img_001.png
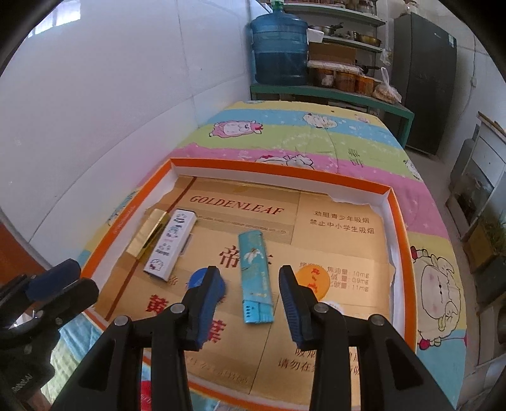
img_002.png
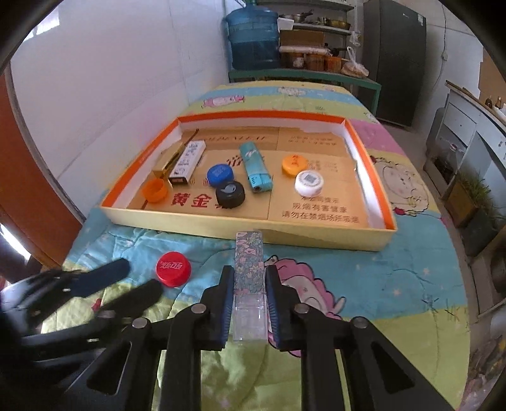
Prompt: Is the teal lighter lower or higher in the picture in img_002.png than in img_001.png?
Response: Higher.

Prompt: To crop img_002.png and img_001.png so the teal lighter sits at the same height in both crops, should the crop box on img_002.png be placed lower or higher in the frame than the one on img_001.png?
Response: Higher.

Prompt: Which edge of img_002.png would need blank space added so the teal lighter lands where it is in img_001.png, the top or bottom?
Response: Top.

